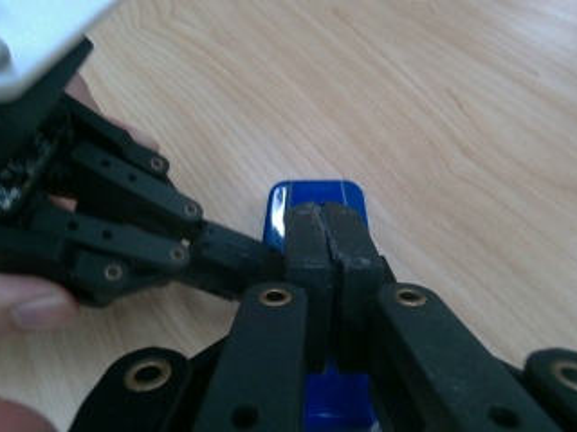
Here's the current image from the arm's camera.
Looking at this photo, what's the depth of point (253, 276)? Approx. 0.147 m
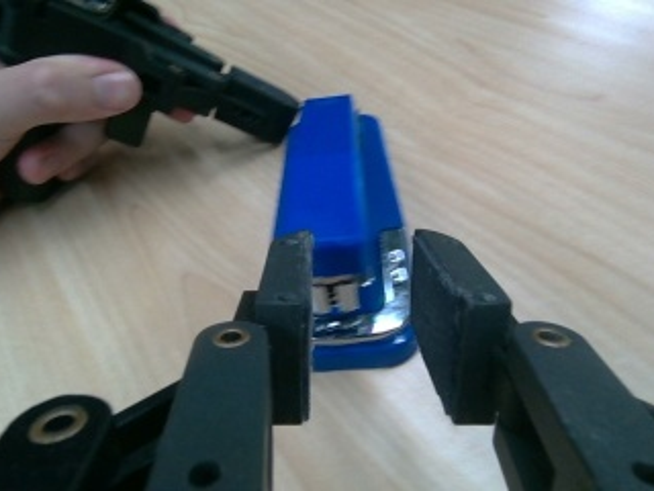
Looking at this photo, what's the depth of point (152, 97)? Approx. 0.191 m
